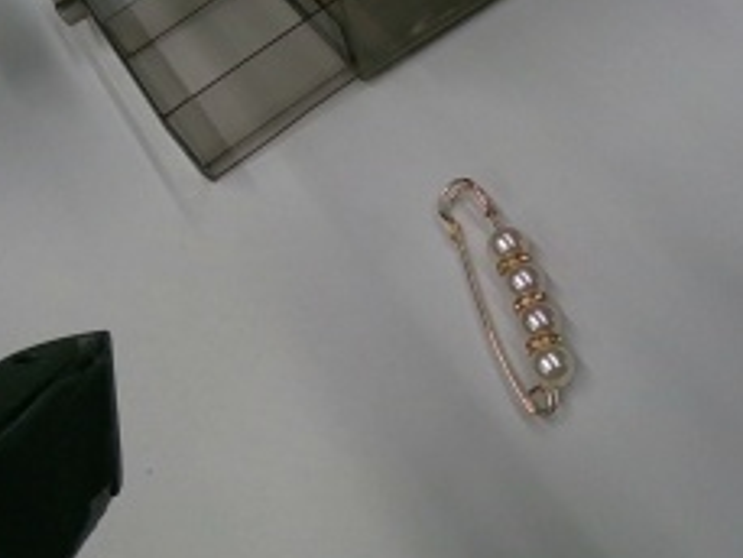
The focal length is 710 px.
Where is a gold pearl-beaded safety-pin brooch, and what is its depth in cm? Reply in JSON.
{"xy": [553, 358], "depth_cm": 18.1}
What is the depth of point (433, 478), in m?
0.180
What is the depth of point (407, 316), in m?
0.203
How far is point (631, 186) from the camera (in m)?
0.206
